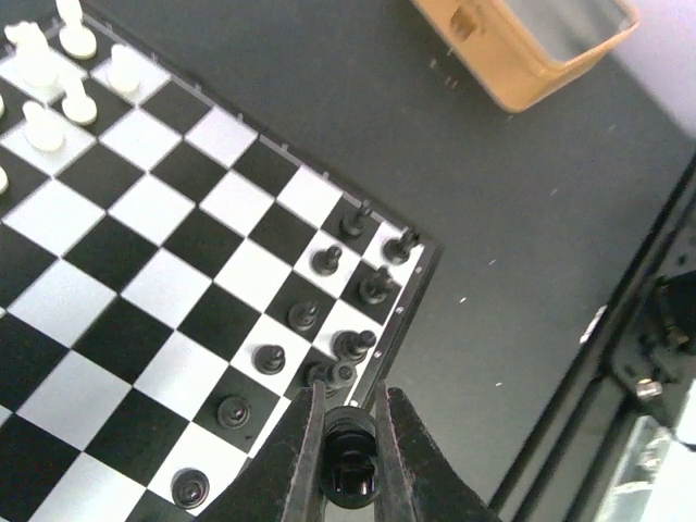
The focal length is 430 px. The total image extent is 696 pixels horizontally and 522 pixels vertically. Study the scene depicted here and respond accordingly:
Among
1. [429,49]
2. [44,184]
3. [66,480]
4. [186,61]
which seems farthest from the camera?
[429,49]

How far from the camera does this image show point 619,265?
0.372 m

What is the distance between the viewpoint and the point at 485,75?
1.269 feet

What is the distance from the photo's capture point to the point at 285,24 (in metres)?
0.333

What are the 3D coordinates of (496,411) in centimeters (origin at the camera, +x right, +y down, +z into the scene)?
(9.6, 9.6, 27.7)

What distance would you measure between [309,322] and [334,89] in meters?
0.191

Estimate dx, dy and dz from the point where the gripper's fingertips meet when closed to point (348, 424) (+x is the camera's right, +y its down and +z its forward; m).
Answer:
(-0.001, 0.004, 0.002)

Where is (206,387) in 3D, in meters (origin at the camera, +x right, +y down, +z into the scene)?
(-0.070, 0.060, 0.207)

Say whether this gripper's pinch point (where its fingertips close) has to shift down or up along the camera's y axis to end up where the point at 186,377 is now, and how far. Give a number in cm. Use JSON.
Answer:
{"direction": "down", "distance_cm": 2.2}

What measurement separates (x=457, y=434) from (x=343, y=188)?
0.170 metres

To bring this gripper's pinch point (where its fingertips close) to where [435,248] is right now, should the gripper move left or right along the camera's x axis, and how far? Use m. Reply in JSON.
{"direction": "right", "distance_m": 0.057}

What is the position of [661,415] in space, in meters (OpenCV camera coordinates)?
(0.235, 0.114, 0.318)

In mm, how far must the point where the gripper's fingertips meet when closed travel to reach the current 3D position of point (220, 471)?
134

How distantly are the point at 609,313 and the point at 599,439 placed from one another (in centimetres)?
10.2

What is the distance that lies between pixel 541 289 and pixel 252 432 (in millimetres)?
238

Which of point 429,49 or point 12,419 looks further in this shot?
point 429,49

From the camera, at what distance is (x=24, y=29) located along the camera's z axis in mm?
211

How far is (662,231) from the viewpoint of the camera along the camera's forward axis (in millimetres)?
406

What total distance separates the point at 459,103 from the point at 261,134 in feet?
0.630

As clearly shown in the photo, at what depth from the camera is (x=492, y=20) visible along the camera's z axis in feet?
1.173

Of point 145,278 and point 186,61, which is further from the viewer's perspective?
point 186,61

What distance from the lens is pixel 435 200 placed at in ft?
1.057

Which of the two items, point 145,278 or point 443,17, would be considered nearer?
point 145,278

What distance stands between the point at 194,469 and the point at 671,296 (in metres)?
0.370

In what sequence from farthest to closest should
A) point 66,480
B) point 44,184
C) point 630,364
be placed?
1. point 630,364
2. point 44,184
3. point 66,480

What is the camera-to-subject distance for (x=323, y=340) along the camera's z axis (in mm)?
236

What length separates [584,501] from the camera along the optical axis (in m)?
0.275
